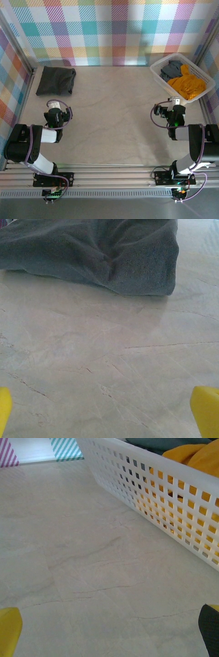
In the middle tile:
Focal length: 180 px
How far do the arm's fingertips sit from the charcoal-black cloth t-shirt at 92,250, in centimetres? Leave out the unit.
15.2
